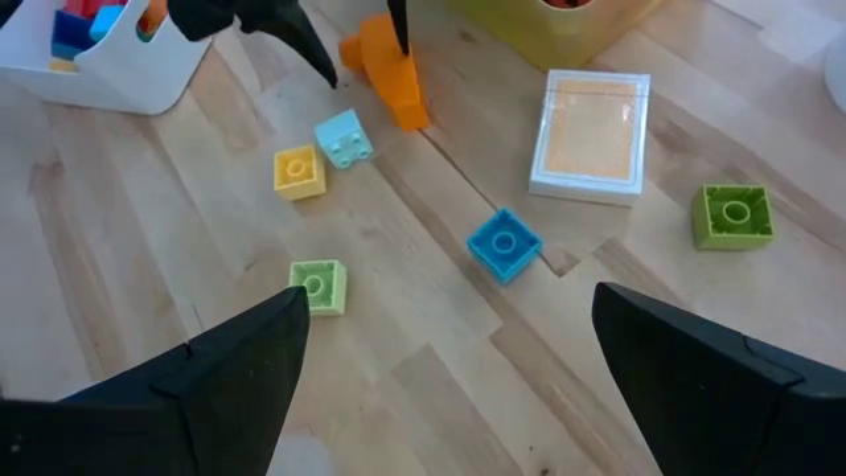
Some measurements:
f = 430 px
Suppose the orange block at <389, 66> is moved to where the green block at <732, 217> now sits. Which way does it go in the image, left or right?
right

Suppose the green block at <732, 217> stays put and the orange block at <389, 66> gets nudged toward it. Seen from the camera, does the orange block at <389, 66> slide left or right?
right

